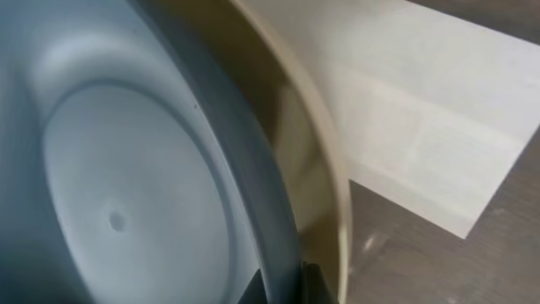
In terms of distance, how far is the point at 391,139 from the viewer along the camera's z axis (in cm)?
14.8

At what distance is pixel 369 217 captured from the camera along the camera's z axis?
16.1 cm

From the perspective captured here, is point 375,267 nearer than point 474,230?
No

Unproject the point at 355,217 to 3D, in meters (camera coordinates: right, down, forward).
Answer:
(0.038, 0.029, 0.164)

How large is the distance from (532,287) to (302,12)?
0.14 meters

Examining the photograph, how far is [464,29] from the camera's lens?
4.97 inches

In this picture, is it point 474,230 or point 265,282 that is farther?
point 474,230

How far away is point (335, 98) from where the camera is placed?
15.5 centimetres

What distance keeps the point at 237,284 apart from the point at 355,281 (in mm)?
69

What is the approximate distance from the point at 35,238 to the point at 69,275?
2.2 cm

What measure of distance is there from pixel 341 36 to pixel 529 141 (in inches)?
3.03

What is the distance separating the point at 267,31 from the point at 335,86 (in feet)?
0.12

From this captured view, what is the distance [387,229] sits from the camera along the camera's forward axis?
0.16 metres

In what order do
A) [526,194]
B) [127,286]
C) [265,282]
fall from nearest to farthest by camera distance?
[265,282]
[526,194]
[127,286]

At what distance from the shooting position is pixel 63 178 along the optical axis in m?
0.16

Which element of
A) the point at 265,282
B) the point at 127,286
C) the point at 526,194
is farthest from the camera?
the point at 127,286

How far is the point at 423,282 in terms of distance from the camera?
15.6 cm

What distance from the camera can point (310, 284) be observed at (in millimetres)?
81

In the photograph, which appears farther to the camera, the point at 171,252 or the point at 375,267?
the point at 375,267

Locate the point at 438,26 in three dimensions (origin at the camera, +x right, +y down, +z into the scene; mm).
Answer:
(60, -44, 130)

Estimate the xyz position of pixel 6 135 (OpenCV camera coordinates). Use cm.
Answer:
(-11.3, -0.7, 16.2)

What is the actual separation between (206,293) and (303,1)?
119mm

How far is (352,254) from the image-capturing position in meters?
0.17
